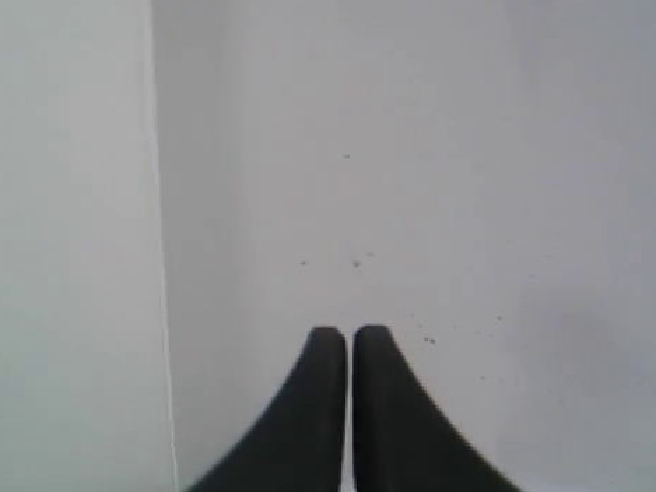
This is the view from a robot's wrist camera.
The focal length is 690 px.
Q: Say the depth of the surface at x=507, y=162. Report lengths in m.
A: 0.691 m from the camera.
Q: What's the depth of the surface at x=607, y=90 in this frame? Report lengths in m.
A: About 0.617 m.
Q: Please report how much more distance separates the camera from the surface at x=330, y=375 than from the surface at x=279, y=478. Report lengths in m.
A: Just about 0.024 m.
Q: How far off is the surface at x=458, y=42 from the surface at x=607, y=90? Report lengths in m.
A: Approximately 0.169 m.
